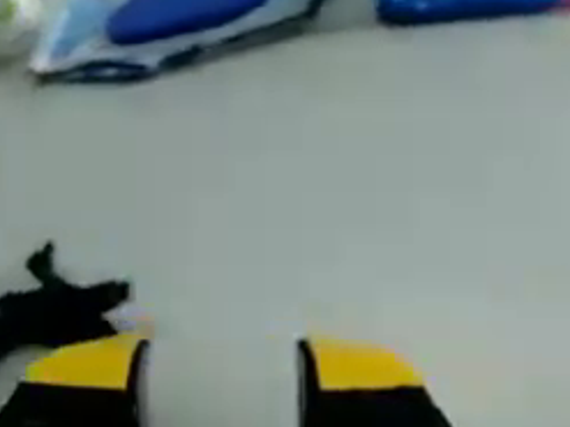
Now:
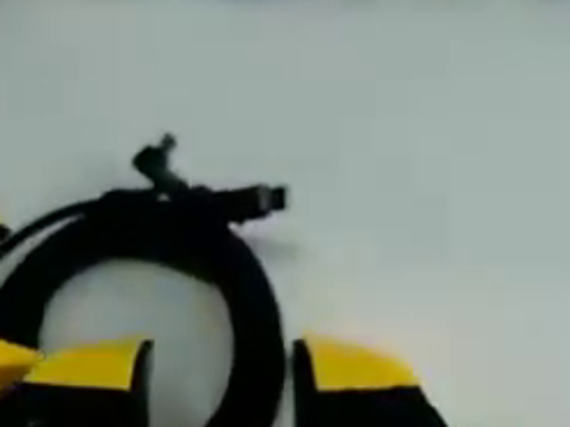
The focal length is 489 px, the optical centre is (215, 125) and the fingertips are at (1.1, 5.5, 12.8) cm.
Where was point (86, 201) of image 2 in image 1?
out of view
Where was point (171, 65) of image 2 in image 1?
[61, 168]
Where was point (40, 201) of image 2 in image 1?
out of view
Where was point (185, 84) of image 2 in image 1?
[78, 185]
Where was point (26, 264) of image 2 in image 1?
out of view
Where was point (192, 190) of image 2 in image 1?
[69, 287]
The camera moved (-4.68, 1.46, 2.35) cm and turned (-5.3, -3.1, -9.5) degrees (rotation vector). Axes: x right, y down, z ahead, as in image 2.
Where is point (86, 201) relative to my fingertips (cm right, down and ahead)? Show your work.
Match in image 1: out of view, so can't triangulate
Estimated depth ≈ 16.5 cm
Right of the camera ≈ -4.5 cm
Down from the camera ≈ 2.7 cm
From the fingertips = (right, down, depth) - fingertips = (-4.5, 2.7, 16.5) - (1.1, 5.5, 12.8) = (-5.6, -2.8, 3.7) cm
Between the fingers? no
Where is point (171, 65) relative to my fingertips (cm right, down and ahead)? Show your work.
Match in image 1: (61, 168)
Lens distortion: too large to triangulate
Estimated depth ≈ 22.7 cm
Right of the camera = (x - centre x) × depth / focal length = (171 - 215) × 22.7 / 489 = -2.0 cm
Down from the camera = (y - centre y) × depth / focal length = (65 - 125) × 22.7 / 489 = -2.8 cm
From the fingertips = (right, down, depth) - fingertips = (-2.0, -2.8, 22.7) - (1.1, 5.5, 12.8) = (-3.1, -8.3, 9.9) cm
Between the fingers? no
